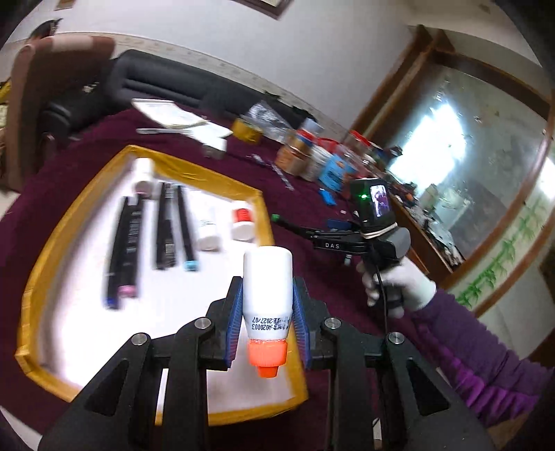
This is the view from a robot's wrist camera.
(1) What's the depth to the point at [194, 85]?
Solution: It's 118.1cm away.
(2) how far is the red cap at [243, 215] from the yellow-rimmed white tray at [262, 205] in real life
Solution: Just about 4.1cm.
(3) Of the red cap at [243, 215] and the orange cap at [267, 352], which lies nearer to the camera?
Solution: The orange cap is the nearer one.
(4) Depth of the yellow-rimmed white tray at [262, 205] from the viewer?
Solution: Close to 32.0cm.
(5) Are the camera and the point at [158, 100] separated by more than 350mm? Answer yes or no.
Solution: yes
